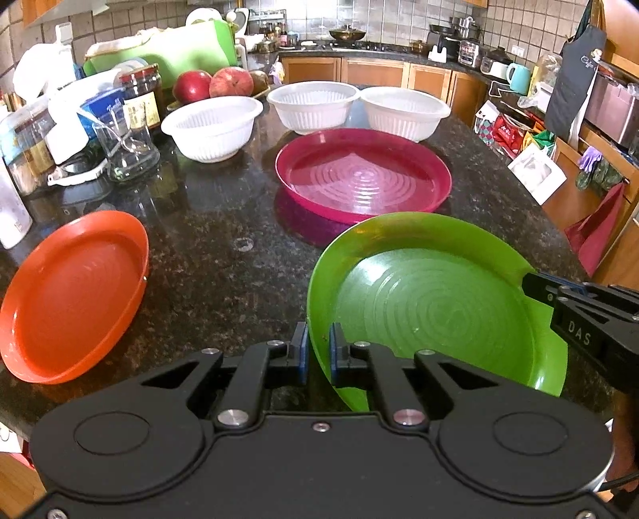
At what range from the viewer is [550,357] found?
145mm

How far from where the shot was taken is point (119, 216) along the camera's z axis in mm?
234

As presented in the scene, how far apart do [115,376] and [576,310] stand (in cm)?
28.3

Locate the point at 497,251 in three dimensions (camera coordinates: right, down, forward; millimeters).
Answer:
(134, -7, 202)

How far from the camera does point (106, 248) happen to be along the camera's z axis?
0.23 metres

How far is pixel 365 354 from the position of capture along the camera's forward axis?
10.0 centimetres

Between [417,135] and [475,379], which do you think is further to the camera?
[417,135]

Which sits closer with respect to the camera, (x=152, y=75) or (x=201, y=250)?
(x=201, y=250)

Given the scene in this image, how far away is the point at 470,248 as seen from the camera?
21.2 centimetres

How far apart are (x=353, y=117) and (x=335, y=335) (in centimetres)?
41.8

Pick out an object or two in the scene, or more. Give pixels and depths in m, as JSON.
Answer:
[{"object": "round green plastic plate", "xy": [431, 307], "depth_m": 0.184}, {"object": "round magenta plastic plate", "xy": [363, 178], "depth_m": 0.306}, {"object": "round orange plastic plate", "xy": [71, 296], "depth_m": 0.190}, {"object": "dark speckled granite counter", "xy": [224, 255], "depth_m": 0.231}]

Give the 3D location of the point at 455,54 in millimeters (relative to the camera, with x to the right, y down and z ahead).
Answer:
(1224, -1908, 2055)

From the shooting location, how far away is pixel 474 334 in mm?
169

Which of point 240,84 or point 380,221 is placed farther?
point 240,84

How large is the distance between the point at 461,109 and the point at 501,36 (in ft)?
2.90

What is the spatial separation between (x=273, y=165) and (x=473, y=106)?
279.6cm

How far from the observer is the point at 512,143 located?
1633 mm

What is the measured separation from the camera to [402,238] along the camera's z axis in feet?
0.72
